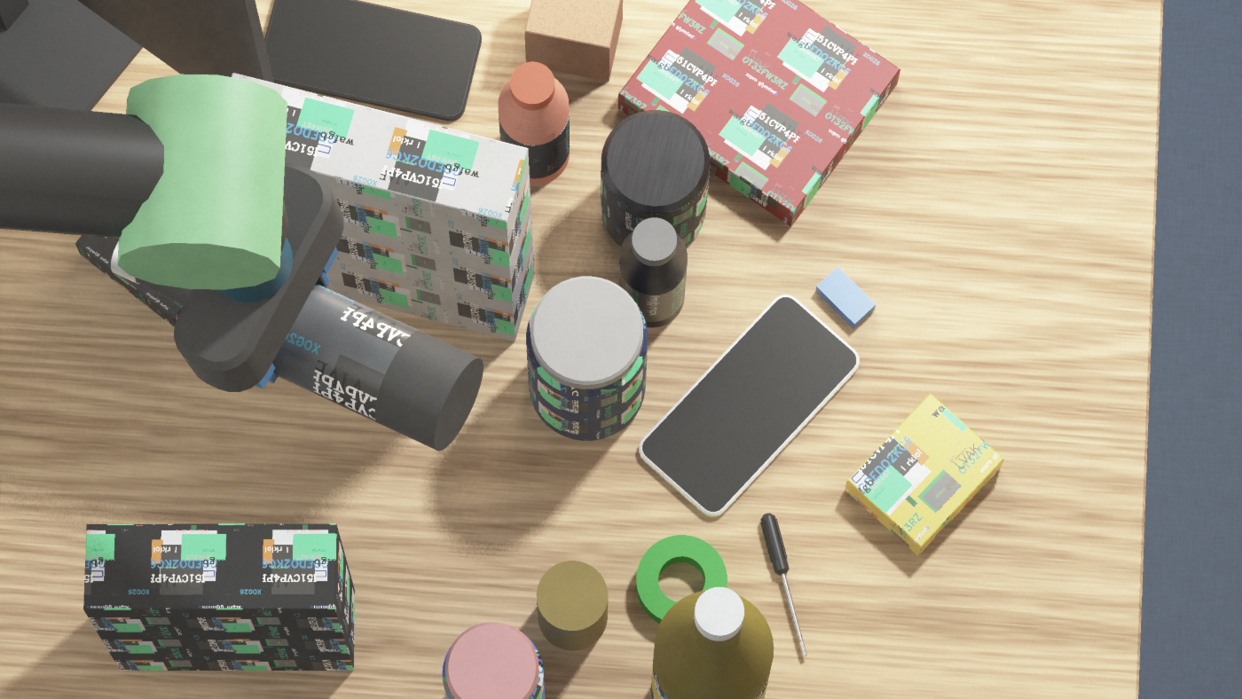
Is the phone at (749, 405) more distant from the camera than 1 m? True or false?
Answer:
True.
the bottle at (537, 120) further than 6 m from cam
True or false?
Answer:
False.
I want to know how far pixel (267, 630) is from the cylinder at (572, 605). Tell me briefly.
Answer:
My estimate is 0.21 m.
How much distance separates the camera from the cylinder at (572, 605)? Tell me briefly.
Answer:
2.63 m from the camera.
